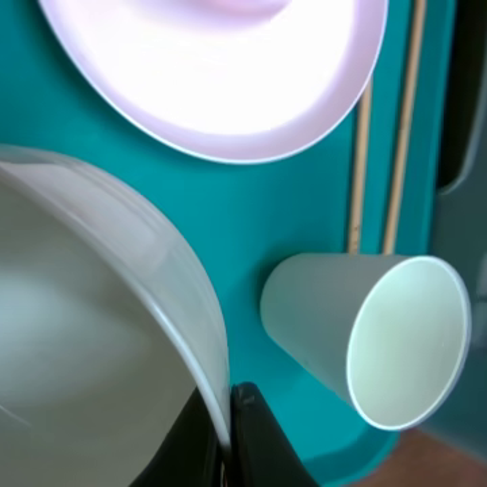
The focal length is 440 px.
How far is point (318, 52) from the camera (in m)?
0.247
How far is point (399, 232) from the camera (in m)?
0.296
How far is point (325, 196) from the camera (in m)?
0.268
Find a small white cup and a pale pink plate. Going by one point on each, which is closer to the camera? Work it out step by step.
Small white cup: pixel (355, 292), depth ≈ 18.4 cm
Pale pink plate: pixel (234, 75), depth ≈ 22.7 cm
Depths: 18.4 < 22.7
Closer: small white cup
